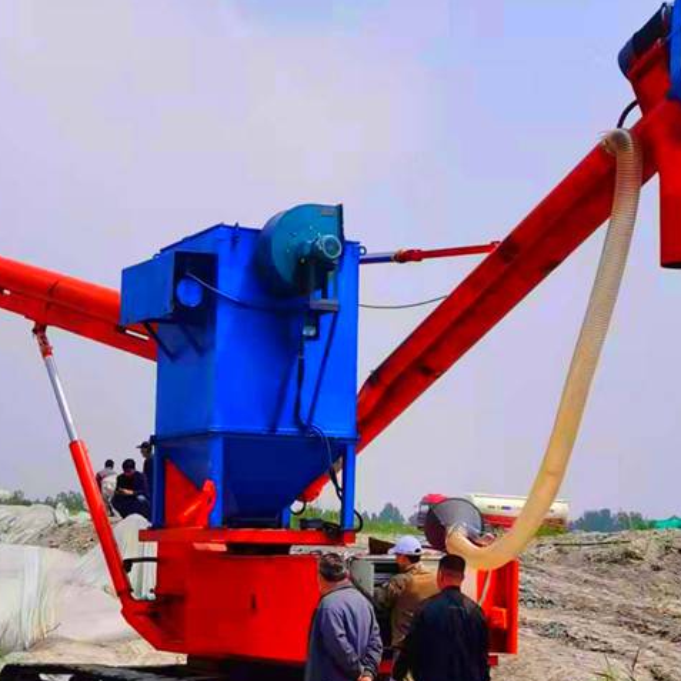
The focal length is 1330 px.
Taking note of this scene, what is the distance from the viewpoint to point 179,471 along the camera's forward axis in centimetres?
882

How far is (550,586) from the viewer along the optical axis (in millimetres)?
17756

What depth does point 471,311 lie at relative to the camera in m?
8.34

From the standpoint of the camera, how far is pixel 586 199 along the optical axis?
7453 millimetres

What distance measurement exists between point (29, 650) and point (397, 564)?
4.68 meters

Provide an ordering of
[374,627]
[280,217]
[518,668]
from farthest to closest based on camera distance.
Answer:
[518,668]
[280,217]
[374,627]

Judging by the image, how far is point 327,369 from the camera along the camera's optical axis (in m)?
8.50

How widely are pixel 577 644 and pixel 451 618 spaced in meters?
7.05

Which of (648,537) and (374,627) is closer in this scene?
(374,627)

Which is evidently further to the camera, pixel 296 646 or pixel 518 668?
pixel 518 668

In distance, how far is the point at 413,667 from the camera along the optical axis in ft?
23.9

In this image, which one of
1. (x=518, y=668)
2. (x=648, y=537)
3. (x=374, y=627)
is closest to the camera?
(x=374, y=627)

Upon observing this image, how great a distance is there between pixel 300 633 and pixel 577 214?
2.89 metres

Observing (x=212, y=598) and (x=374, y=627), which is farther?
(x=212, y=598)

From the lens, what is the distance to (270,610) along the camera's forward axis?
25.9 feet

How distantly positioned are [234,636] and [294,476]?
1.08 metres

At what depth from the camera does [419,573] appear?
26.2ft

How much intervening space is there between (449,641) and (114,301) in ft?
12.7

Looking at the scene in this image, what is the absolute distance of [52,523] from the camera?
70.8ft

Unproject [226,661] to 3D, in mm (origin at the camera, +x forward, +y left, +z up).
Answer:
(8819, 756, -2128)

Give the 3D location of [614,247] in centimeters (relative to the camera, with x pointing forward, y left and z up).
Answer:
(691, -142, 48)

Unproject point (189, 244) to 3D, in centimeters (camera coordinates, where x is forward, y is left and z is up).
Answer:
(859, 96, 61)

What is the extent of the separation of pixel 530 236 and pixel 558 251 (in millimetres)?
196
